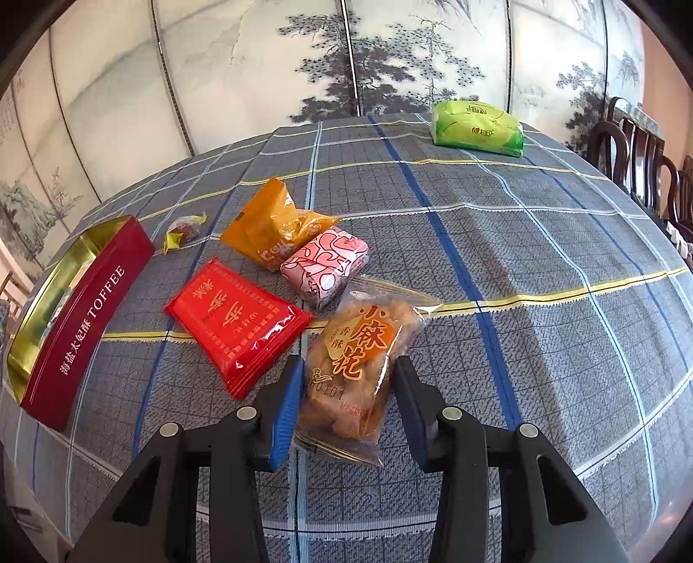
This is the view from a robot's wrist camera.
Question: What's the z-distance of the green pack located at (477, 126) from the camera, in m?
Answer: 0.281

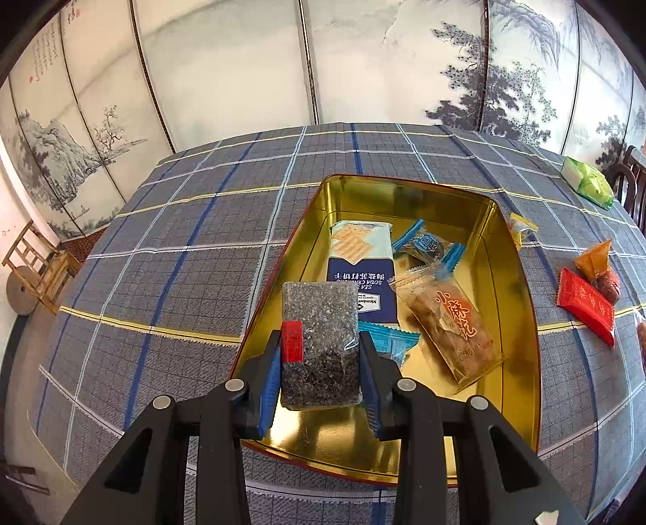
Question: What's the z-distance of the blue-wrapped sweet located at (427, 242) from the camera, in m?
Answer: 0.202

